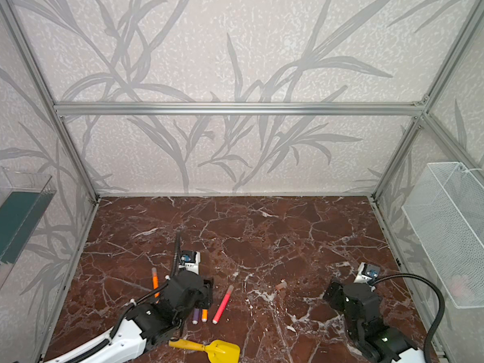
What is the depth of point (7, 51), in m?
0.79
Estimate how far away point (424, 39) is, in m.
0.83
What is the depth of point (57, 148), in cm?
102.9
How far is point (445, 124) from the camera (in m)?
0.91
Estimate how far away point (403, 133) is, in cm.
106.0
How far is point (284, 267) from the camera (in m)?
1.02
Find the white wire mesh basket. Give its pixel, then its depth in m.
(482, 255), 0.634 m
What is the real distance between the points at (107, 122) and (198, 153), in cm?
33.3
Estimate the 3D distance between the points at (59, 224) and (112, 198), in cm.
25.5
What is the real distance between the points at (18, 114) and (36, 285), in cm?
50.2
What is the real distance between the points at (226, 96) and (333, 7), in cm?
36.6
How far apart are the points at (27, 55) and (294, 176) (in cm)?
96.4
